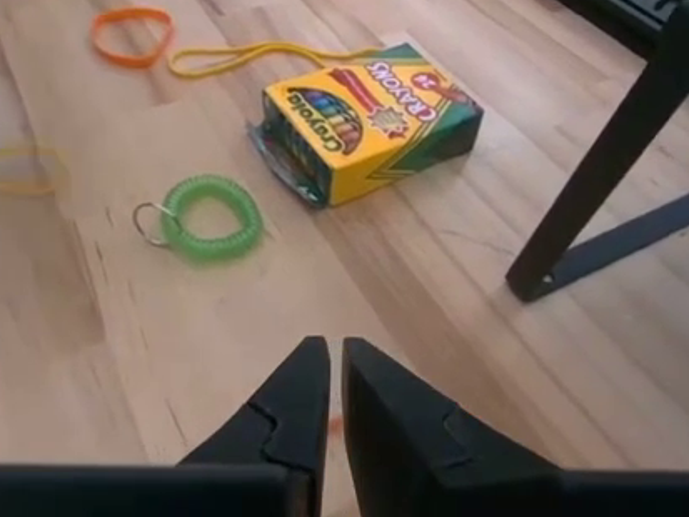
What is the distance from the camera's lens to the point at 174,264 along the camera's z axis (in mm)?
247

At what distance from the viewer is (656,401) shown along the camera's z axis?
235mm

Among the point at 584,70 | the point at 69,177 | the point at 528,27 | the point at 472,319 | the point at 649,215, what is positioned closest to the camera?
the point at 472,319

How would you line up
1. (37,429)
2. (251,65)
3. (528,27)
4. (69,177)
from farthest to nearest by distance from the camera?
(528,27) > (251,65) > (69,177) > (37,429)

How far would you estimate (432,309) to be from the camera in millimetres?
249

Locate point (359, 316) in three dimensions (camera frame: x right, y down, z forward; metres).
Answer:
(0.006, 0.026, 0.242)

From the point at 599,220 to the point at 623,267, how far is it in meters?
0.030

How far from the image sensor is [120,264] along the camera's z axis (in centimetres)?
24.3

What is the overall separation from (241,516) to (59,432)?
197 millimetres

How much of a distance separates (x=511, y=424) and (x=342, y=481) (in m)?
0.072

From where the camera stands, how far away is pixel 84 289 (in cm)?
23.2

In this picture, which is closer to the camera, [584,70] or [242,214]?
[242,214]

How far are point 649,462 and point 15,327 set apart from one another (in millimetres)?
263

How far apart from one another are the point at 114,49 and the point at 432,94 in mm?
208

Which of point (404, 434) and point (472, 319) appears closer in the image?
point (404, 434)

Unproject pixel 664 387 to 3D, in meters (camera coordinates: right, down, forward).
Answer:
(0.134, 0.055, 0.239)

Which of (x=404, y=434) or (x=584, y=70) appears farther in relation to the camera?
(x=584, y=70)

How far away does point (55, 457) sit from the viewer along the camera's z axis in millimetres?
189

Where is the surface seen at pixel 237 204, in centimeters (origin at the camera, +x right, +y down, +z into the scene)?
(-5.4, -2.7, 26.7)

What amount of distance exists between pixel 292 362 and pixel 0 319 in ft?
0.626

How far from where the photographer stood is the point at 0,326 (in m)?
0.217

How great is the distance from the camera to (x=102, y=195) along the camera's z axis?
266 mm

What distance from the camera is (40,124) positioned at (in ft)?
0.958
